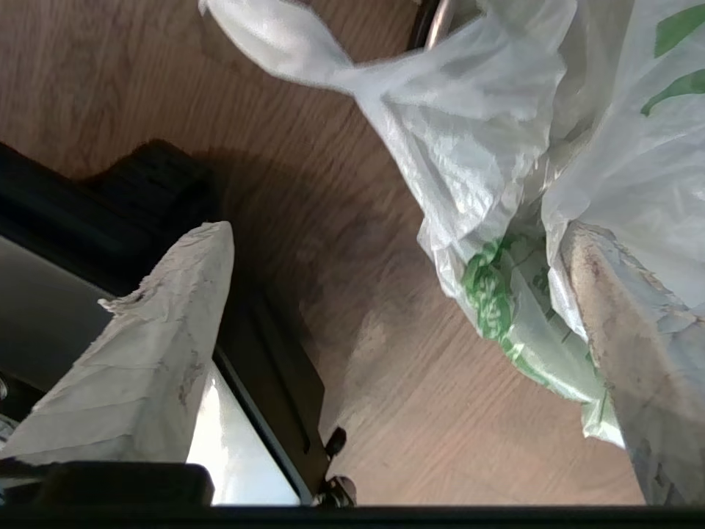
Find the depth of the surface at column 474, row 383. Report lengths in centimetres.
~57.6cm
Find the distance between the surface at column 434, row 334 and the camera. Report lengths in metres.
~0.554m
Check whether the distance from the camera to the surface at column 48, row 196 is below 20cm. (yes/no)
no
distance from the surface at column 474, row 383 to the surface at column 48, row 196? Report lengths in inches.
~18.8in
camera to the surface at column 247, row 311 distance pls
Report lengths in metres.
~0.332m
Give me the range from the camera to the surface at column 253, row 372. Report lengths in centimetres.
~30.9cm
